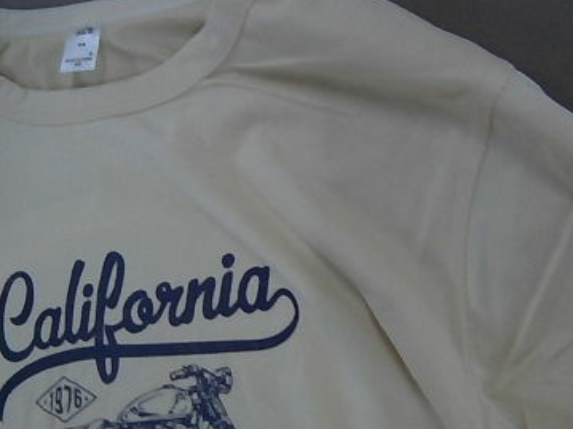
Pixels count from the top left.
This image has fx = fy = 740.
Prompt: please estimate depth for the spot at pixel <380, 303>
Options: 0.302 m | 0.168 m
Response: 0.302 m

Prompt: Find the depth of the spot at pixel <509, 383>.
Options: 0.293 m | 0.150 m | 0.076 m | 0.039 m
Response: 0.293 m

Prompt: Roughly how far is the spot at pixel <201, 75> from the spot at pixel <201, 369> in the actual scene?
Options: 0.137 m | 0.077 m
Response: 0.137 m

